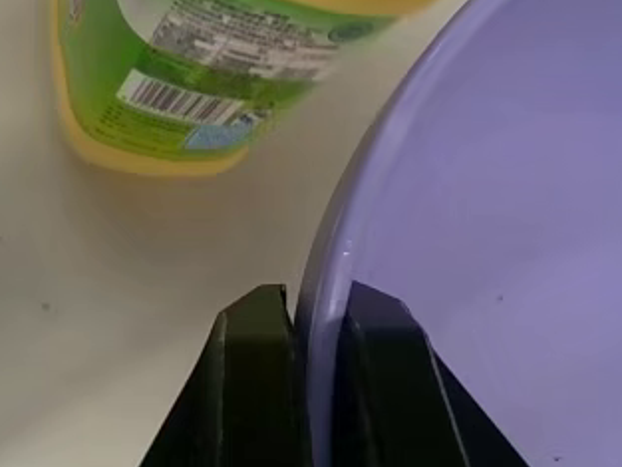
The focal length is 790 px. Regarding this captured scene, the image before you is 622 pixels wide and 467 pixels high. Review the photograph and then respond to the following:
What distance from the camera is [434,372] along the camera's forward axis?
0.243 ft

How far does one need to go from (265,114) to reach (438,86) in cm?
11.7

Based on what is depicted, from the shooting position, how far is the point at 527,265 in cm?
13.1

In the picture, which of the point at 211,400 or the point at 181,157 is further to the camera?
the point at 181,157

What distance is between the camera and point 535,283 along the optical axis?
0.132m

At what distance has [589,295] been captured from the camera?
13.6cm

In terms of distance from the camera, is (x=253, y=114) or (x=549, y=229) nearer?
(x=549, y=229)

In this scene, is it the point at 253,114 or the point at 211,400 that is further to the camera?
the point at 253,114

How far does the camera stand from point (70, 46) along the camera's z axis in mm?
206

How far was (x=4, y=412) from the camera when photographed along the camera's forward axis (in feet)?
0.722

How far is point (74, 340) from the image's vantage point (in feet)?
0.764

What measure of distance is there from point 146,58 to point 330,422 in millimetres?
116

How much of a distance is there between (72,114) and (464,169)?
13.3cm

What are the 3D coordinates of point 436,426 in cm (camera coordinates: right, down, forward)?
(1.1, 1.7, 6.9)

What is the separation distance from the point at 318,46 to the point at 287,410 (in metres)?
0.107

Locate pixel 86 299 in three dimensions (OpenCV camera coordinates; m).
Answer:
(-0.069, 0.020, 0.237)

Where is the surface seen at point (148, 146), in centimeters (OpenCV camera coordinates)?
(-4.4, -2.4, 21.1)

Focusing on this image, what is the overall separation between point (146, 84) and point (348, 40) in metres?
0.051

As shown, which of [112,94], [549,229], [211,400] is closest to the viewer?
[211,400]

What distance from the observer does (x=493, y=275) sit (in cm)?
12.9

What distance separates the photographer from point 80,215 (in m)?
0.240

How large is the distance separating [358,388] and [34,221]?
7.28 inches

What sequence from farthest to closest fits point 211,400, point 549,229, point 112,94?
point 112,94, point 549,229, point 211,400
